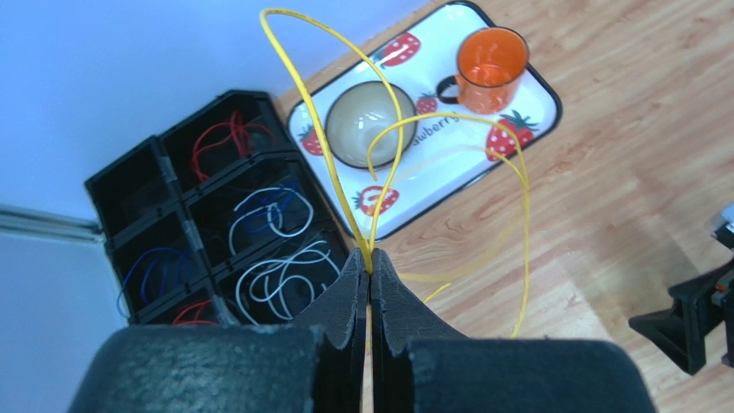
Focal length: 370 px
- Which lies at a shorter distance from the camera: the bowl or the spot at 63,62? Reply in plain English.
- In the comparison between the bowl and the spot at 63,62, the closer to the camera is the spot at 63,62.
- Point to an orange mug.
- 490,59
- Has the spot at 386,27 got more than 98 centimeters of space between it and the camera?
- no
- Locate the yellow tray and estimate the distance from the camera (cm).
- There isn't a yellow tray in this view.
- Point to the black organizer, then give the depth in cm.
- 121,168, 58.0 centimeters
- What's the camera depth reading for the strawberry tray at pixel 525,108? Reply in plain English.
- The z-distance from the camera to the strawberry tray at pixel 525,108 is 53.5 centimeters.
